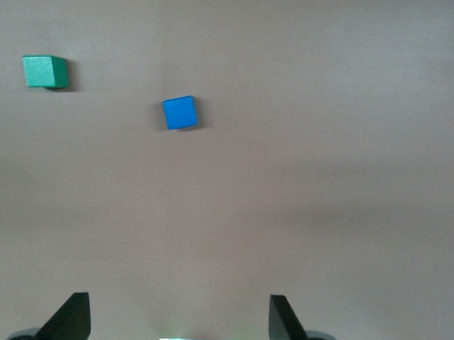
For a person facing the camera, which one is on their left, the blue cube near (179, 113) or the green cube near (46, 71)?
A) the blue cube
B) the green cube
A
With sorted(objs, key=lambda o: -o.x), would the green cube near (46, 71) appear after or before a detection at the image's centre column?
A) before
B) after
B
